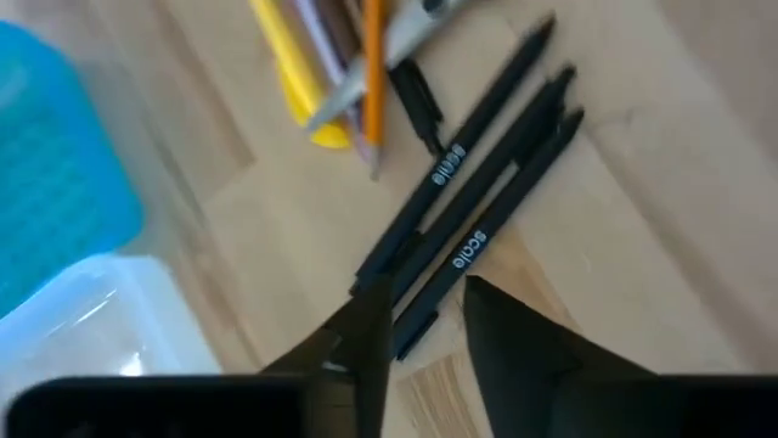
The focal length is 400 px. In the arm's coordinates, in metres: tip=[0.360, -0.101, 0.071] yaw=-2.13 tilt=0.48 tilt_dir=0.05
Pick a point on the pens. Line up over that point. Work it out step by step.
Pens: pixel (490, 219)
Spot straight below the gripper: (454, 274)
Gap right in the picture: about 0.015 m
Gap up in the picture: about 0.022 m
Picture right, in the arm's axes = (cos(yaw), sin(yaw)) = (cos(-2.13), sin(-2.13)) = (-0.531, -0.848)
Picture up, in the arm's axes = (-sin(yaw), cos(yaw)) = (0.848, -0.531)
Move = gap right * picture right + gap up * picture up = 0.015 * (-0.531, -0.848) + 0.022 * (0.848, -0.531) = (0.011, -0.024) m
Target = tip + move = (0.360, -0.101) + (0.011, -0.024) = (0.371, -0.125) m
Length of the move = sqrt(0.011^2 + (-0.024)^2) = 0.026 m
Lined up before moving (within 0.02 m)? 0.026 >= 0.02, so no
